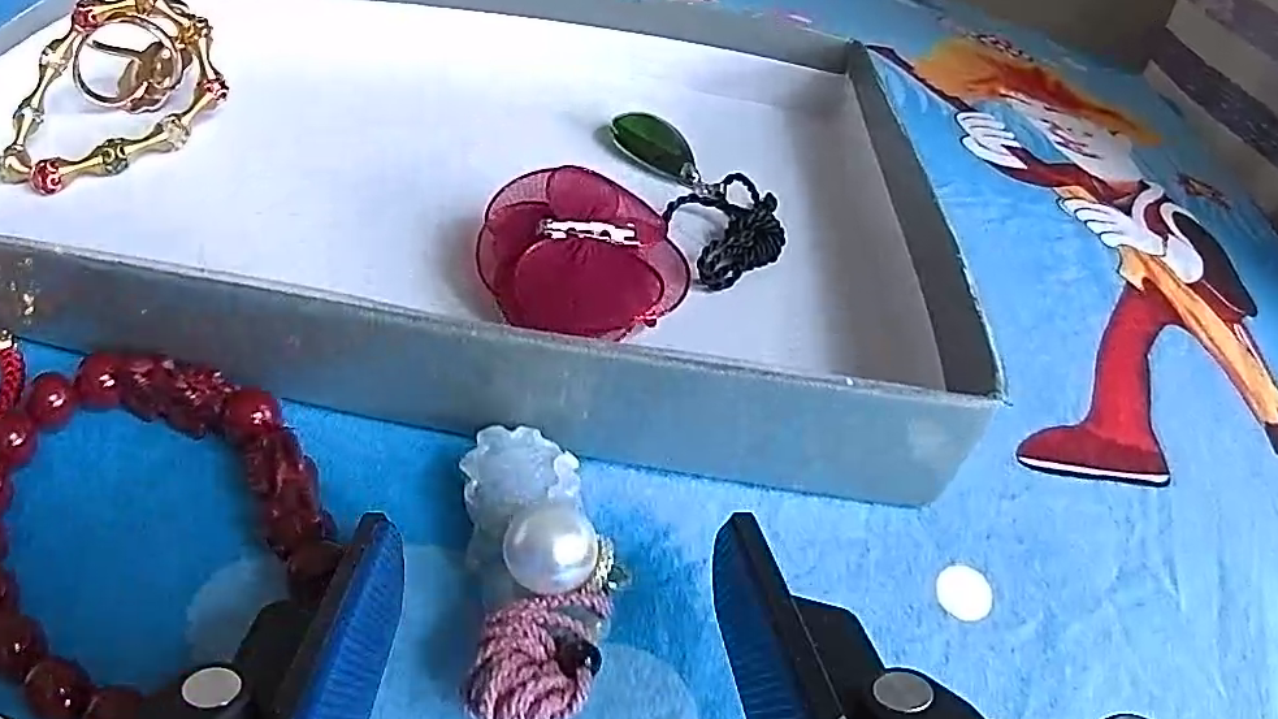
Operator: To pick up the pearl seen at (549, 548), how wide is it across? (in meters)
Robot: 0.014 meters.
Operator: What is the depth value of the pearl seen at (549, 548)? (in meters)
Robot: 0.114 meters.
